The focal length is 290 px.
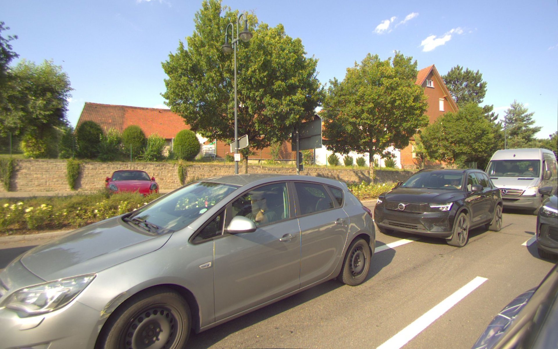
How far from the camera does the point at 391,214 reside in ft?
21.0

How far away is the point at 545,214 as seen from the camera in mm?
4900

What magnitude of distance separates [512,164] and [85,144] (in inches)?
1013

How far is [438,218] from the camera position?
575cm

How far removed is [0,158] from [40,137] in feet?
9.34

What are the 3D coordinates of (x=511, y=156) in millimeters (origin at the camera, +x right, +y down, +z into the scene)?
(9845, -598, 12000)

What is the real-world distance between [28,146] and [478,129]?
3189cm

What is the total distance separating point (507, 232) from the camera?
726cm

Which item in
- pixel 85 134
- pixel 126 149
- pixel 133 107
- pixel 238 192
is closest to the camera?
pixel 238 192

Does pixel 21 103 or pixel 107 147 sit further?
pixel 107 147

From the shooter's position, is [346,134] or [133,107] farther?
[133,107]

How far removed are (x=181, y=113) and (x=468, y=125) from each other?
2141cm

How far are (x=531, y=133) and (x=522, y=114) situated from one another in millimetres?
3647

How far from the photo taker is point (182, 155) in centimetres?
2256

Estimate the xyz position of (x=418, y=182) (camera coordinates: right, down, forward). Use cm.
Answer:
(407, 32, 822)

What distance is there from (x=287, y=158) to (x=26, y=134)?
66.0ft

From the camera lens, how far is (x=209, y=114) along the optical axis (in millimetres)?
12453

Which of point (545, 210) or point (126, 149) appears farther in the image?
point (126, 149)

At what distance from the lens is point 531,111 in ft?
134

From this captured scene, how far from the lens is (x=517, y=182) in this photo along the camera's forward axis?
1081 centimetres

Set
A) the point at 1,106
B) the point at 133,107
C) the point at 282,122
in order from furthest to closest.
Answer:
the point at 133,107 → the point at 1,106 → the point at 282,122

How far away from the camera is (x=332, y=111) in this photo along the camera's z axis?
18.6 meters

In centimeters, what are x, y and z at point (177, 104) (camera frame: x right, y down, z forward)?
(-444, -292, 1309)
